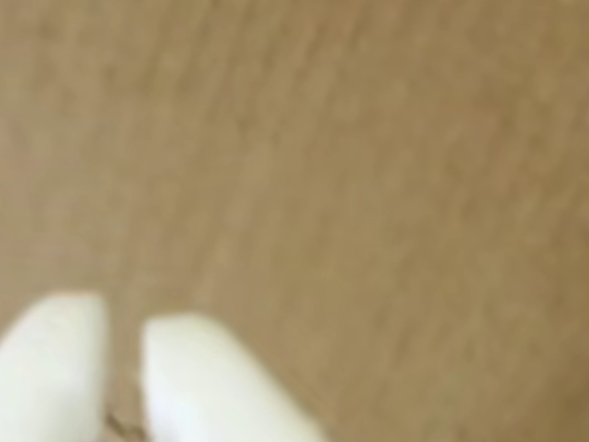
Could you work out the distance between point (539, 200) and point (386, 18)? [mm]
26 mm
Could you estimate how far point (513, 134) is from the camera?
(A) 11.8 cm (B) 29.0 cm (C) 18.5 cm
(C) 18.5 cm
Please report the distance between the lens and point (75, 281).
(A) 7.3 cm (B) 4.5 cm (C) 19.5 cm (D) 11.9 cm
(C) 19.5 cm
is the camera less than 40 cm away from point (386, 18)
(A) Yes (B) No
(A) Yes
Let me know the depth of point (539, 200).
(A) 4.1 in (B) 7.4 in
(B) 7.4 in
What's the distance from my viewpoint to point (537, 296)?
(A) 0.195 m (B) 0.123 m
(A) 0.195 m
